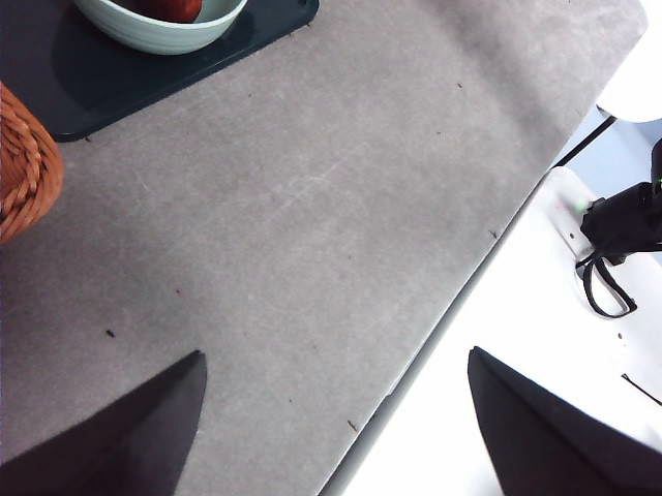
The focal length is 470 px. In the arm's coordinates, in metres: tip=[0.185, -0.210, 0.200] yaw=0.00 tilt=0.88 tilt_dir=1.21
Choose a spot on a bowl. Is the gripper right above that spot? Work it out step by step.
Bowl: at (156, 31)
Where the gripper would land: (219, 424)
Error right in the image ≈ -0.072 m
Error up in the image ≈ 0.214 m
Image right, in the arm's axes = (cos(yaw), sin(yaw)) = (cos(0.00), sin(0.00)) = (1.000, 0.000)
Image up, in the arm's axes = (-sin(yaw), cos(yaw)) = (0.000, 1.000)
Move = error right × image right + error up × image up = -0.072 × (1.000, 0.000) + 0.214 × (0.000, 1.000) = (-0.072, 0.214) m
Goal = tip + move = (0.185, -0.210) + (-0.072, 0.214) = (0.113, 0.004) m
Length of the move = √((-0.072)² + 0.214²) = 0.226 m
Lined up (within 0.02 m)? 0.226 ≥ 0.02, so no
